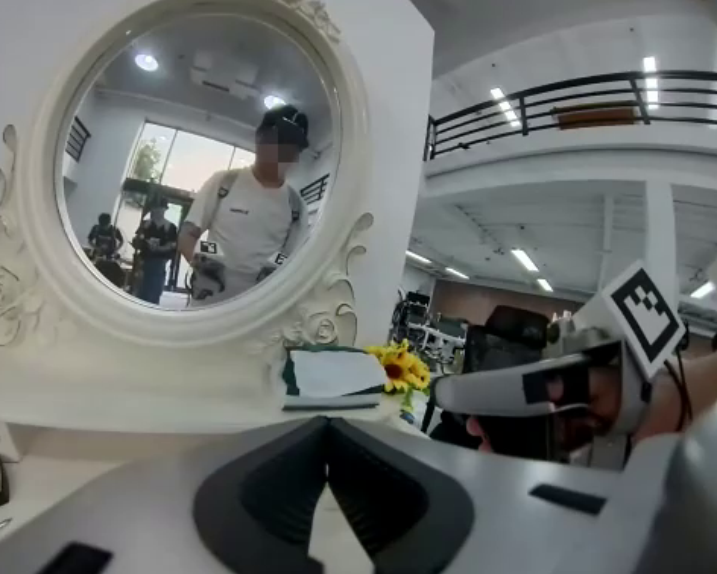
Q: what is distance of pixel 154,391 to the camera
(in cm) Return JSON.
A: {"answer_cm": 20.7}
Q: Estimate the real-world distance between pixel 330,362 and pixel 269,100. (in cm) Return JSON.
A: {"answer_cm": 45.1}
Q: Depth reading at pixel 289,175? (in cm) Return JSON.
A: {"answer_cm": 36.2}
Q: Give me the range from the camera to pixel 269,100. (in cm) Return JSON.
A: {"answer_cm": 32.5}
Q: Which lies at the greater depth: pixel 354,123 or pixel 176,354? Return JSON.
A: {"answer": "pixel 354,123"}
Q: Now find how far pixel 176,354 is from pixel 354,123. (in cm) Return JSON.
A: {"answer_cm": 48.2}
Q: What is the distance between the camera and pixel 330,362? (in cm) Return JSON.
A: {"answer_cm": 32.6}
Q: depth from camera for pixel 262,202
(in cm) Return JSON.
A: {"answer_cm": 34.1}
